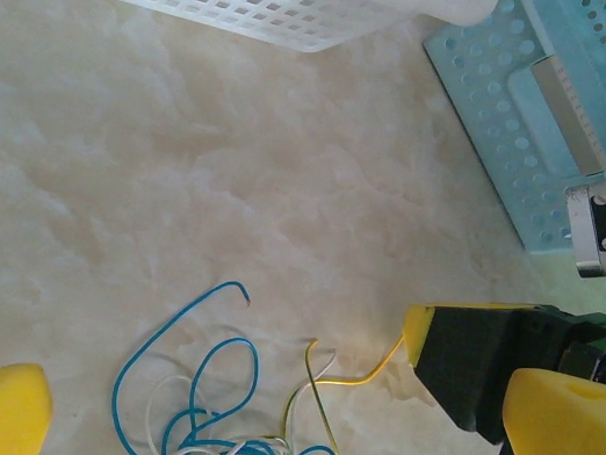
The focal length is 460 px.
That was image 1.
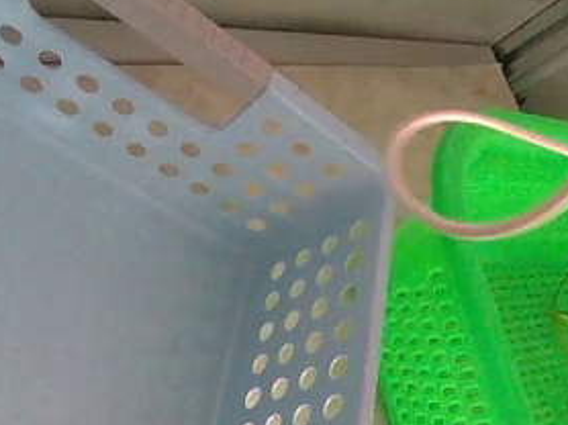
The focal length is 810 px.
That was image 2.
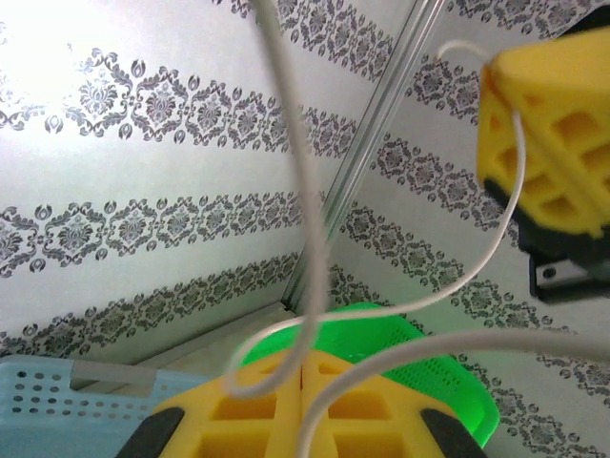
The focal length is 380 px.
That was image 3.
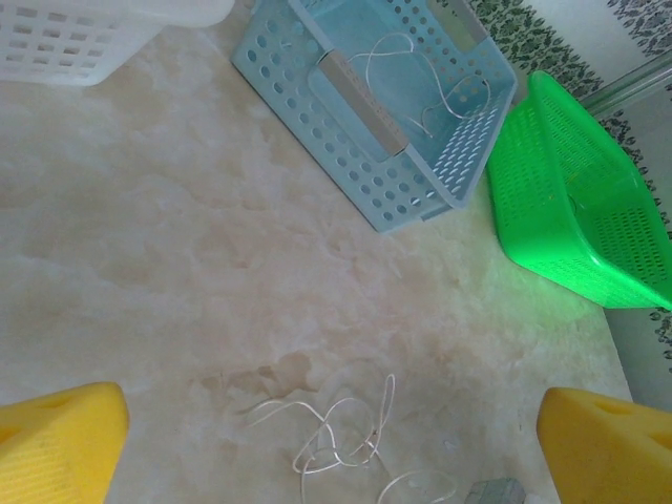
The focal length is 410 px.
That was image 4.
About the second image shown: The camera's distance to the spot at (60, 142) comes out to 31.3 cm.
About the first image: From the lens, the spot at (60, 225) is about 19.1 cm away.
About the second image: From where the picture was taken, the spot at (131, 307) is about 30.7 cm away.
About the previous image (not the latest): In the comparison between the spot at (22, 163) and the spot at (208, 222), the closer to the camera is the spot at (22, 163).
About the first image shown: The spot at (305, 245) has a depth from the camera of 26.0 cm.
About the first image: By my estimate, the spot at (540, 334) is 19.8 cm from the camera.
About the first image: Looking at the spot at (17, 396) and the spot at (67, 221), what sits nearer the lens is the spot at (17, 396).
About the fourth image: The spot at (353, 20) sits 45.2 cm from the camera.
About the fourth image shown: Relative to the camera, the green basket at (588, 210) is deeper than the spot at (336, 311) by 40.4 cm.
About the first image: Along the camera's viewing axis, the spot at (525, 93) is 31.0 cm out.
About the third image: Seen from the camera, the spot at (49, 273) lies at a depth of 35.2 cm.
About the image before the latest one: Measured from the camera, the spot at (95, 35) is 27.7 cm away.
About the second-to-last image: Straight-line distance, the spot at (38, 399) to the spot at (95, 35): 34.3 cm.
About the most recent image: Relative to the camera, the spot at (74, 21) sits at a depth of 16.6 cm.
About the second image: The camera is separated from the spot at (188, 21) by 27.9 cm.
